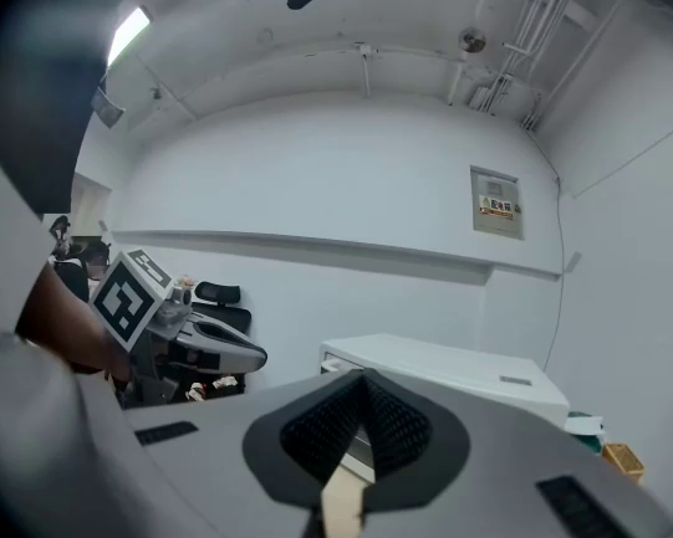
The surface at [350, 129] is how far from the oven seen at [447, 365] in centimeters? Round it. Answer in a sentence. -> In the real scene, the oven seen at [447, 365] and the surface at [350, 129] are separated by 176cm, point to point.
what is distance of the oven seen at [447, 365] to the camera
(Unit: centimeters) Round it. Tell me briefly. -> The oven seen at [447, 365] sits 27cm from the camera.
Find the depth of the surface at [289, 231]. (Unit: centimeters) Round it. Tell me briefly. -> The surface at [289, 231] is at a depth of 133cm.
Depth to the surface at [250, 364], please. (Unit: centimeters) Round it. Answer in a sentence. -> Looking through the camera, the surface at [250, 364] is about 18cm away.
